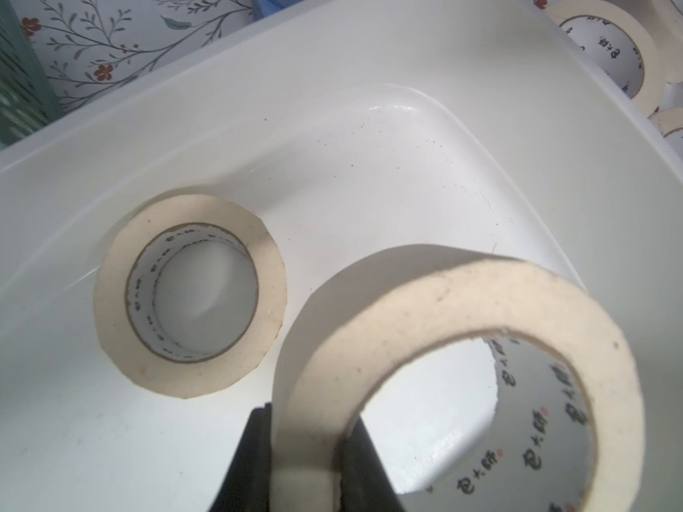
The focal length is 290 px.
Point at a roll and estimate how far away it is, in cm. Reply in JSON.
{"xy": [166, 365], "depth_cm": 17.1}
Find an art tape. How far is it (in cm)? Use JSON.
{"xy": [557, 459], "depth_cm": 9.8}
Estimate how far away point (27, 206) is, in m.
0.150
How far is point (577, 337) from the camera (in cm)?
8.0
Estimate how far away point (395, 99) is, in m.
0.245
